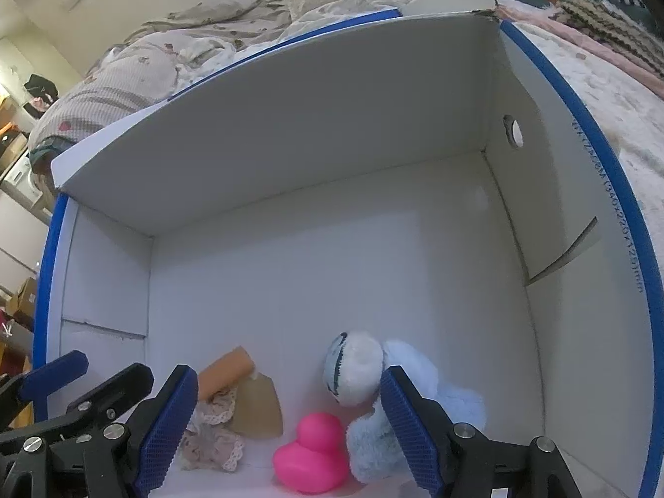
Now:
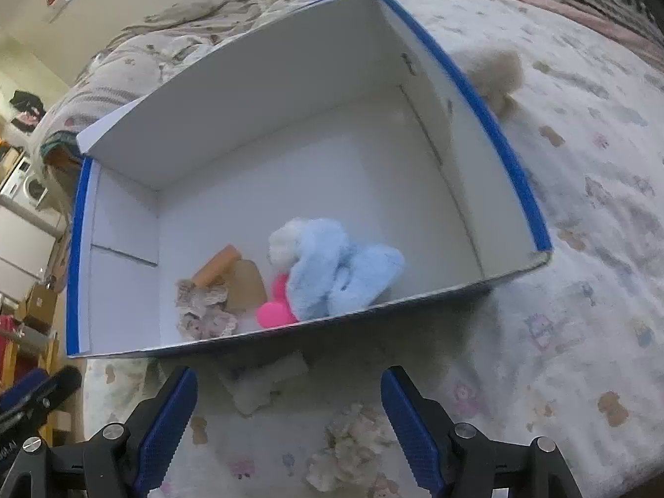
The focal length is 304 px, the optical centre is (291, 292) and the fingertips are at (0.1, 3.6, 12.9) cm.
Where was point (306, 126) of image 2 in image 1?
[353, 186]
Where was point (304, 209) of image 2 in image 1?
[343, 314]
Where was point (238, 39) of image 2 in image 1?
[277, 51]
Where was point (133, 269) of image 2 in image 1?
[115, 346]
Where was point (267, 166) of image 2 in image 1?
[297, 237]
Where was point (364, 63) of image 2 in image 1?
[449, 116]
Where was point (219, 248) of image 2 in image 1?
[227, 347]
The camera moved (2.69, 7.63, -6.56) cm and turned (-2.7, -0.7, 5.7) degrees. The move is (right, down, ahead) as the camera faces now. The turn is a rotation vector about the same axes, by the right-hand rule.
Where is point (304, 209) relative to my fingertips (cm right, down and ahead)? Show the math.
Match in image 1: (343, 314)
Lens distortion: small
With the camera's turn undone = (343, 314) rotated by (2.7, 0.7, -5.7) degrees = (348, 294)
Parallax in y = 294 − 209 = 85 px
Pixels from centre = 294 − 292 = 2 px
Depth = (focal length × move down − pixels from centre × move ahead) / parallax = (304 × 7.63 − 2 × (-6.56)) / 85 = (2319.52 − (-13.12)) / 85 = 2332.64 / 85 = 27.4 cm
Right of the camera ≈ 1.2 cm
Down from the camera ≈ -7.7 cm
Offset = (right, down, depth) − fingertips = (1.2, -7.7, 27.4) − (0.1, 3.6, 12.9) = (1.1, -11.3, 14.5) cm
Would closing now pinch that exact spot? no
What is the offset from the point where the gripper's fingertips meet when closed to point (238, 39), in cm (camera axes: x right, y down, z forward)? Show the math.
Match in image 1: (277, 51)
Lens distortion: too large to triangulate
Depth ≈ 17.9 cm
Right of the camera ≈ -4.3 cm
Down from the camera ≈ -20.4 cm
Offset = (right, down, depth) − fingertips = (-4.3, -20.4, 17.9) − (0.1, 3.6, 12.9) = (-4.4, -24.0, 5.0) cm
Would closing now pinch that exact spot? no
